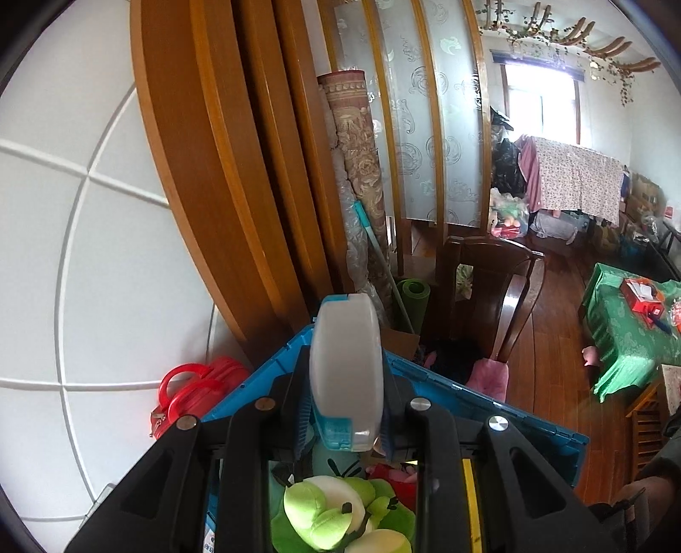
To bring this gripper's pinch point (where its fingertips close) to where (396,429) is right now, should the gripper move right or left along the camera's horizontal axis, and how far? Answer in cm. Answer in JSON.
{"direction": "right", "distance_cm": 1.9}

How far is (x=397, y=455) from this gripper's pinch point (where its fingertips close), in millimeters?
66

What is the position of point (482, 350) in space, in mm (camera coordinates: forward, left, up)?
(1039, -647, -289)

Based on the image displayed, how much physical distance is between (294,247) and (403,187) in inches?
29.83

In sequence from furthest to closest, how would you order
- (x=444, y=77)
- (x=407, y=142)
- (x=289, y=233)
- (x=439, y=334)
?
(x=439, y=334), (x=407, y=142), (x=444, y=77), (x=289, y=233)

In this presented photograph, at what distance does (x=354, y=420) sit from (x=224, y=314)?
57.5cm

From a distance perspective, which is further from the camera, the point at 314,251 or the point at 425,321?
the point at 425,321

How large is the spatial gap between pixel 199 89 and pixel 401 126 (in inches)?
36.09

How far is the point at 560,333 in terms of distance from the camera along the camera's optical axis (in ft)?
4.841

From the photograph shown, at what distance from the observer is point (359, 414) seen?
3.18 inches

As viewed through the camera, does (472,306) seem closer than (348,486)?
No

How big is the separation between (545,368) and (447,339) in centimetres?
94.1

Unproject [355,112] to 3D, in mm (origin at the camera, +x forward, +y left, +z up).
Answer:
(772, -55, 612)

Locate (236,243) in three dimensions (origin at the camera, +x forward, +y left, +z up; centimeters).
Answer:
(54.0, 22.6, 9.5)

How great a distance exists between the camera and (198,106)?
1.185ft

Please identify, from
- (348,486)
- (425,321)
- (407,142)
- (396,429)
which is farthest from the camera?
(425,321)

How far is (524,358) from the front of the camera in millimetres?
1399

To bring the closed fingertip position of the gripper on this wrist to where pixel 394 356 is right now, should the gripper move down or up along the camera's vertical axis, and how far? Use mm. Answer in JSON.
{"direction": "down", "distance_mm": 86}

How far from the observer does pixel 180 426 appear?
2.56 inches

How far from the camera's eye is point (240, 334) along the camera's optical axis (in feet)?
2.019

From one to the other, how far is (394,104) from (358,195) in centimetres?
48.8

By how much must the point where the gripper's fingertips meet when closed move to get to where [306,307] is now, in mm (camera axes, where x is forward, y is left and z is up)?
(630, 97, -26)

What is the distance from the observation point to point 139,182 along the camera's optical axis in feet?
1.290

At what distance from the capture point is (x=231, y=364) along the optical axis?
0.564m

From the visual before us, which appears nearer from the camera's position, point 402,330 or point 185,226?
point 185,226

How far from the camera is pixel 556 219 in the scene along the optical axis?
229.4 centimetres

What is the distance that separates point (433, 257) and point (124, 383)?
1.501 m
